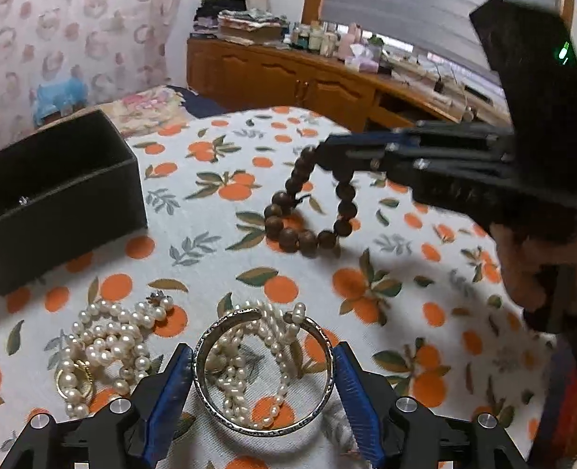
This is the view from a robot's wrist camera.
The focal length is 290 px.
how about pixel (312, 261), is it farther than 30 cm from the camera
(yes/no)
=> no
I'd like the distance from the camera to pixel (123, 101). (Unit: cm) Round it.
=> 112 cm
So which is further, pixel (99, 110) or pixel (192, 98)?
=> pixel (192, 98)
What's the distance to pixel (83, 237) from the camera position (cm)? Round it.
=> 16 cm
